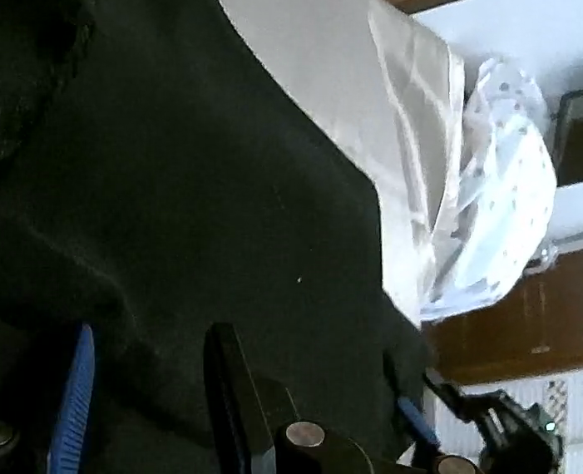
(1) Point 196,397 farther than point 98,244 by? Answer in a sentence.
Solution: Point 196,397 is farther by 23 millimetres.
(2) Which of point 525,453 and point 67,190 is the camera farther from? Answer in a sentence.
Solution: It's point 525,453.
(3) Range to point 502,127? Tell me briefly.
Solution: Estimated at 1166 millimetres.
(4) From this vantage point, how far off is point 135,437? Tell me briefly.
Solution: Somewhere near 138 millimetres.
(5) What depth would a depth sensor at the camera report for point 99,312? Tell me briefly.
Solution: Around 125 millimetres.
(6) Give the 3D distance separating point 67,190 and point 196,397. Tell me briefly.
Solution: Just about 77 millimetres.
